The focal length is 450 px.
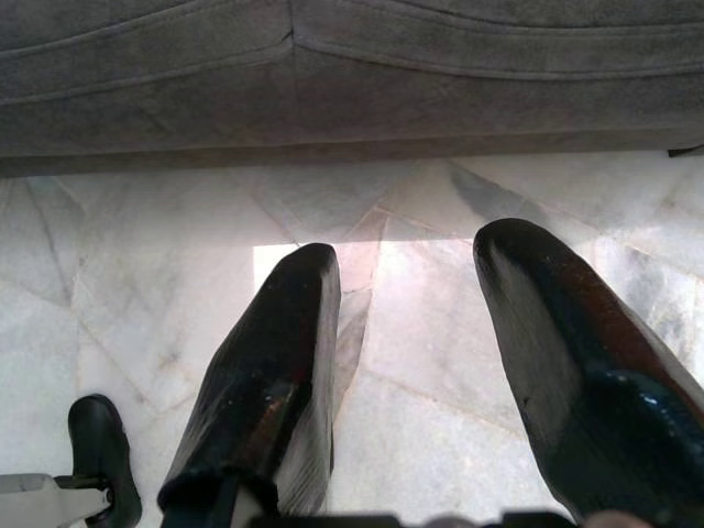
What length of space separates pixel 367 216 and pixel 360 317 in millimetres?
156

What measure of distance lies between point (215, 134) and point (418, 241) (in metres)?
0.359

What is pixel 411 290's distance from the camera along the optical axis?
2.210ft

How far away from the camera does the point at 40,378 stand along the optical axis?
2.057 ft

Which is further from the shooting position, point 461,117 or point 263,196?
point 263,196

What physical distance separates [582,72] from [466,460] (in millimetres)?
521

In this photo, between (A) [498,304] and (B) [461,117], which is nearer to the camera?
(A) [498,304]

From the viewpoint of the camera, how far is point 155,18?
30.2cm

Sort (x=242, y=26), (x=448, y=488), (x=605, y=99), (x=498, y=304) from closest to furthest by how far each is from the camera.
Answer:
(x=498, y=304), (x=242, y=26), (x=605, y=99), (x=448, y=488)

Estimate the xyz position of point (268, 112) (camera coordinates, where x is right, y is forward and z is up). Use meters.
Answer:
(-0.076, 0.401, 0.131)

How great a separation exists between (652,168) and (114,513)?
0.955 metres

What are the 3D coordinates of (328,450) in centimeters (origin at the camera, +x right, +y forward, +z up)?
(-0.4, 7.2, -3.2)

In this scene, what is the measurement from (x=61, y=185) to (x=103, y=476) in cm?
43.3

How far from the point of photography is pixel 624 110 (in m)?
0.430

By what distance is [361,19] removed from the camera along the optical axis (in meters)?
0.313

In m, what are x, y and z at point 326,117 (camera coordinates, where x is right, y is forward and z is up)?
(-0.025, 0.416, 0.132)

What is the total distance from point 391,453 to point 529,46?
1.754 feet

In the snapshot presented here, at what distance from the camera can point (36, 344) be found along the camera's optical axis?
2.086 ft

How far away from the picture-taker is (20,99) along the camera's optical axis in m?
0.356

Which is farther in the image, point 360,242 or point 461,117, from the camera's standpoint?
point 360,242

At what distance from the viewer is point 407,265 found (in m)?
0.681

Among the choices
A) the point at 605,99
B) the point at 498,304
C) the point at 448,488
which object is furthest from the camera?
the point at 448,488

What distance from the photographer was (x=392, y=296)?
0.671 meters
